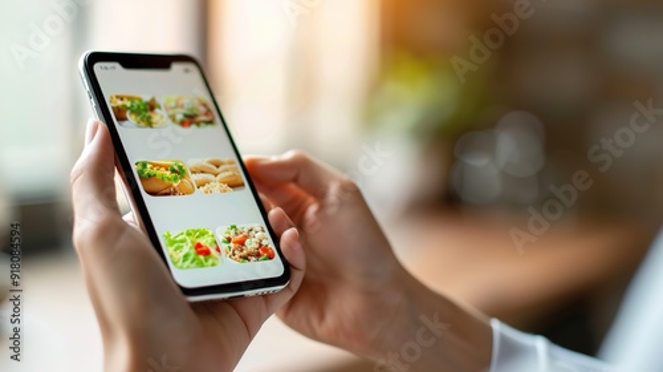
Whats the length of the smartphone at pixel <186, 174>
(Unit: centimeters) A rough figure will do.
Approximately 14 centimeters
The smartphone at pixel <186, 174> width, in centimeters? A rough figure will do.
Approximately 6 centimeters
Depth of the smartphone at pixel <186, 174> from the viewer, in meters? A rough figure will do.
Approximately 0.65 meters
